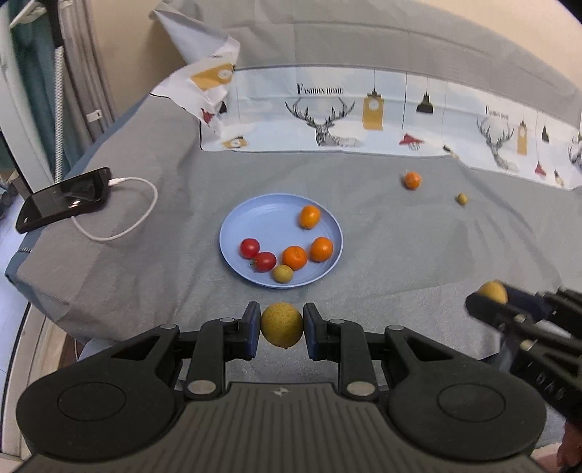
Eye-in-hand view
The estimated depth of point [462, 239] from the camera is 45.3 cm.
Point [250, 229] sits 45.7 cm from the camera.
For point [243, 368] versus point [89, 91], the deeper object is point [89, 91].
Point [192, 341] has a depth from the camera of 9.3 cm.
The distance between the lens and point [286, 79] is 62.7 cm.
The depth of point [198, 48] is 53.8 cm.
